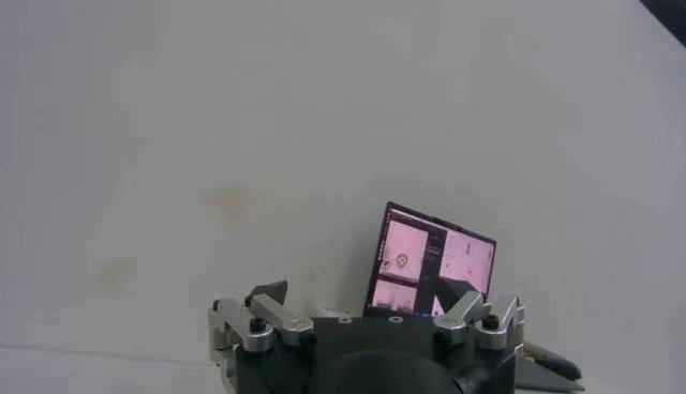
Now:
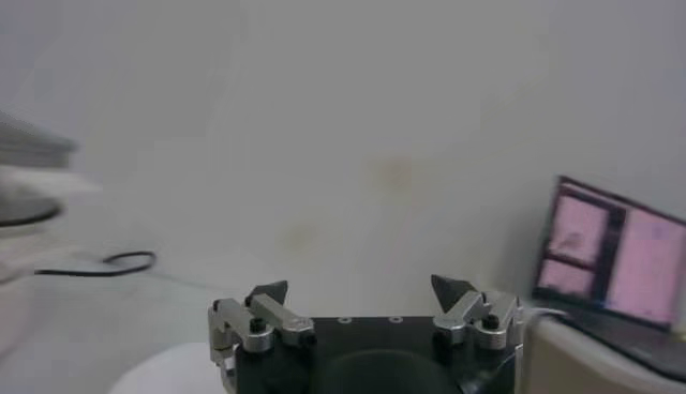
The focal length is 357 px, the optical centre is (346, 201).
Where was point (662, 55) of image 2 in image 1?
[469, 101]
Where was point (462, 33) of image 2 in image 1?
[300, 66]
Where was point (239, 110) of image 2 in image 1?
[38, 128]
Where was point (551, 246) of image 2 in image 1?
[382, 268]
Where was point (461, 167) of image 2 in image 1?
[301, 194]
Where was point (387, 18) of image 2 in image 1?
[223, 43]
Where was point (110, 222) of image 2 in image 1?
out of view
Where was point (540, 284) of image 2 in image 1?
[372, 303]
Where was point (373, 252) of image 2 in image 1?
[209, 282]
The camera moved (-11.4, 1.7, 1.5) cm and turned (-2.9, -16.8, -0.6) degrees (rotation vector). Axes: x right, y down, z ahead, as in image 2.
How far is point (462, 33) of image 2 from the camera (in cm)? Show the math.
Match in image 1: (300, 66)
Lens distortion: small
Without the rotation = (300, 66) rotated by (2.9, 16.8, 0.6) degrees = (407, 44)
Disparity in x = 407 - 462 = -55 px
Pixels from centre = 407 - 346 = 61 px
Depth = (focal length · move right - pixels from centre · move ahead) / disparity = (357 · (-11.4) - 61 · 1.5) / (-55) = (-4069.8 - 91.5) / (-55) = -4161.3 / (-55) = 75.7 cm
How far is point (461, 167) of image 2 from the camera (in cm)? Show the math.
Match in image 1: (301, 194)
Lens distortion: small
Without the rotation = (301, 194) rotated by (2.9, 16.8, 0.6) degrees = (407, 176)
Disparity in x = 407 - 461 = -54 px
Pixels from centre = 407 - 346 = 61 px
Depth = (focal length · move right - pixels from centre · move ahead) / disparity = (357 · (-11.4) - 61 · 1.5) / (-54) = (-4069.8 - 91.5) / (-54) = -4161.3 / (-54) = 77.1 cm
